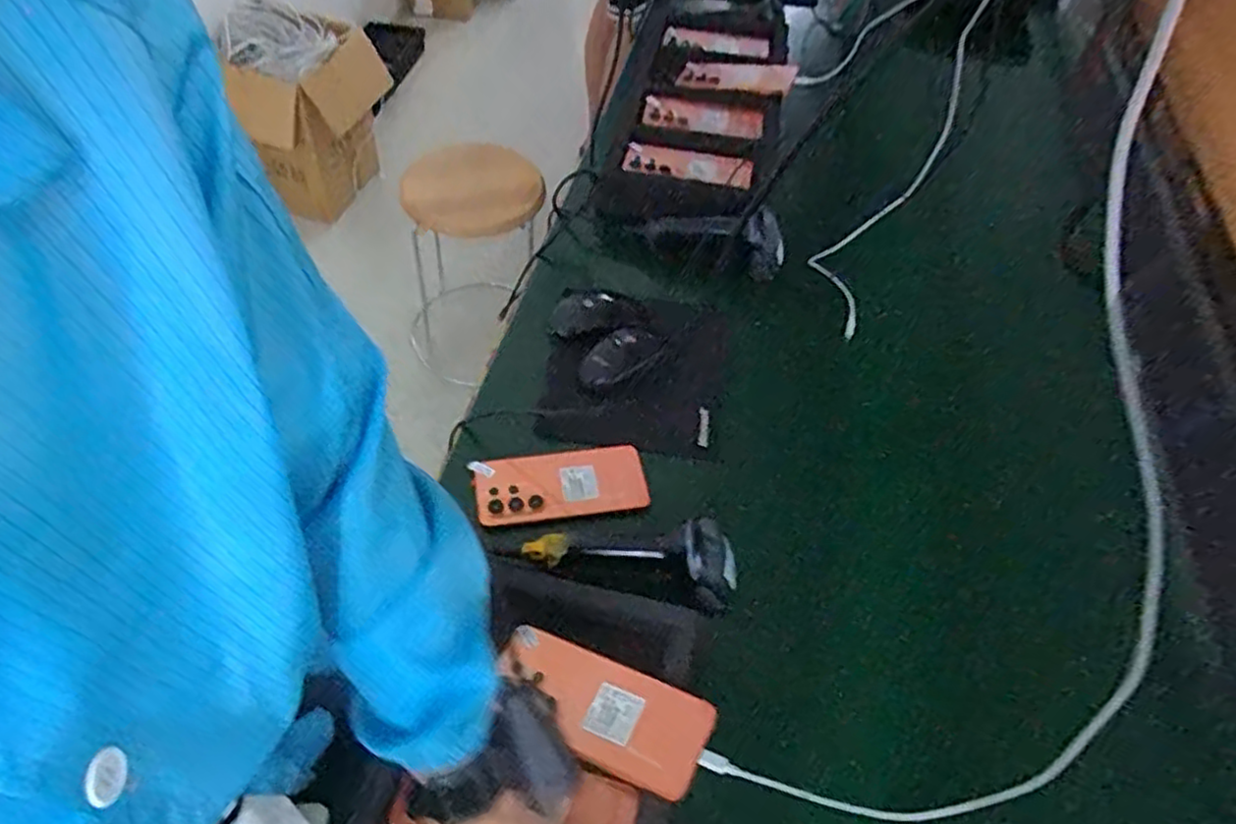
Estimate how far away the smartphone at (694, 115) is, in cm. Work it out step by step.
Edges: (642, 109), (763, 126)
Actual size parallel to the image plane: about 16.8 cm
Apparent size = sqrt((763 - 642)^2 + (126 - 109)^2) = 122 px
Focal length: about 700 px
Depth = focal length * actual size / apparent size = 700 * 16.8 / 122 = 96.4 cm
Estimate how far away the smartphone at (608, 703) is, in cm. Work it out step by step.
Edges: (501, 664), (703, 752)
Actual size parallel to the image plane: about 16.6 cm
Apparent size = sqrt((703 - 501)^2 + (752 - 664)^2) = 220 px
Depth = focal length * actual size / apparent size = 700 * 16.6 / 220 = 52.8 cm
